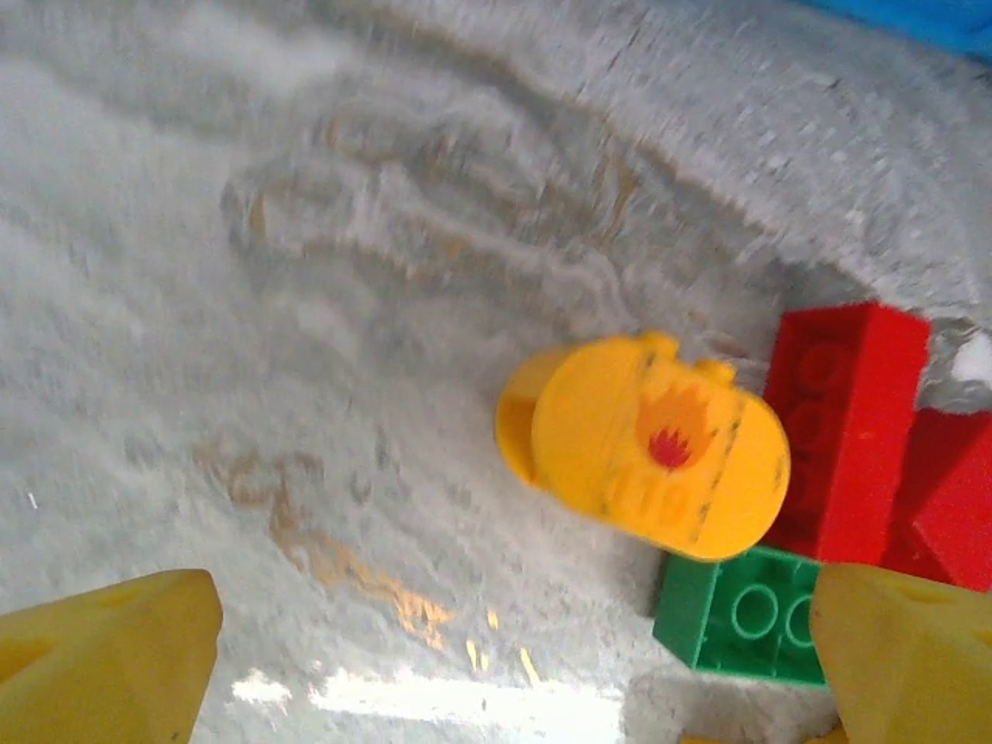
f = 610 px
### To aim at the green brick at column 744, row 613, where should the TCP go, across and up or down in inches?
2 in right and 2 in down, roughly.

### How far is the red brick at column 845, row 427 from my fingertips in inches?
4 in away.

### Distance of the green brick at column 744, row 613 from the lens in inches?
Roughly 6 in from the viewpoint.

